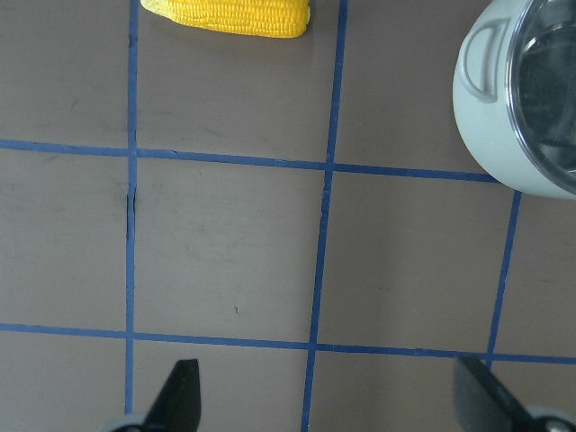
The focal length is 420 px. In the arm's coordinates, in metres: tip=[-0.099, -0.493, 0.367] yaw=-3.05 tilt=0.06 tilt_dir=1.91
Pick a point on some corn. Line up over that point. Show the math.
Corn: at (235, 13)
Going straight down, the gripper lands at: (296, 217)
Error right in the picture ≈ -0.065 m
Error up in the picture ≈ 0.226 m
Picture right, in the arm's axes = (cos(yaw), sin(yaw)) = (cos(-3.05), sin(-3.05)) = (-0.996, -0.091)
Picture up, in the arm's axes = (-sin(yaw), cos(yaw)) = (0.091, -0.996)
Move = error right · picture right + error up · picture up = -0.065 · (-0.996, -0.091) + 0.226 · (0.091, -0.996) = (0.085, -0.219) m
Target = tip + move = (-0.099, -0.493) + (0.085, -0.219) = (-0.014, -0.712) m
Length of the move = √(0.085² + (-0.219)²) = 0.235 m
Lined up before the move (within 0.02 m)? 0.235 ≥ 0.02, so no
